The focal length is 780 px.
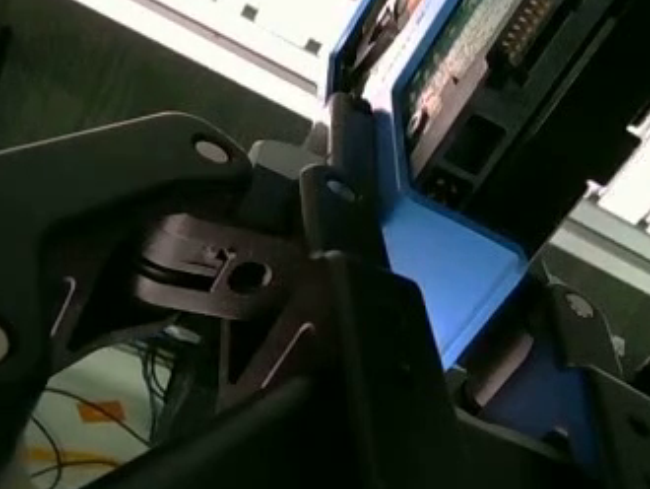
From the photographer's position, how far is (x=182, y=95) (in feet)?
4.40

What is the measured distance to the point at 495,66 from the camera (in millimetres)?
119

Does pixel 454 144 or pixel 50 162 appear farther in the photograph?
pixel 454 144

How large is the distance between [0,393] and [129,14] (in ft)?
1.33

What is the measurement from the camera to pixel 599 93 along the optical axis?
114mm

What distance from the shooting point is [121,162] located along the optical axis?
100mm

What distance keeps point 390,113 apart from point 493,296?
0.04 meters

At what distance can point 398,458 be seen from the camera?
7.3 cm

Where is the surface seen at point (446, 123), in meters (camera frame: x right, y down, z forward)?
(0.020, -0.020, 0.126)

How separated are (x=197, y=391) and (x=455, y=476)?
45.54 inches

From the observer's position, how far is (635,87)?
0.11 m

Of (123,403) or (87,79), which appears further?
(123,403)

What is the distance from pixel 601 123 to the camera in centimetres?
11.6

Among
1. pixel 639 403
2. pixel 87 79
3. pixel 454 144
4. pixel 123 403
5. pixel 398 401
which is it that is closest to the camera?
pixel 398 401

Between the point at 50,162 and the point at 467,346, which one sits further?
the point at 467,346

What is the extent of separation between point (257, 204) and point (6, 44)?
1342 mm

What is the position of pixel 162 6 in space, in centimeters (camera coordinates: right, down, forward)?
(-9.1, -13.4, 44.2)

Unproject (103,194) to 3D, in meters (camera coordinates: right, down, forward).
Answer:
(-0.026, -0.006, 0.094)

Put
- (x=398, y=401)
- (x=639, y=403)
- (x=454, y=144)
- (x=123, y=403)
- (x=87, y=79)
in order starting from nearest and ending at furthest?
(x=398, y=401)
(x=639, y=403)
(x=454, y=144)
(x=87, y=79)
(x=123, y=403)

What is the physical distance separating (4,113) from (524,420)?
141.3 centimetres

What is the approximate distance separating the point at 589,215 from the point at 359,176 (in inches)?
15.54

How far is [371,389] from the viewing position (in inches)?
3.13

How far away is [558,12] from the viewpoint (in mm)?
112
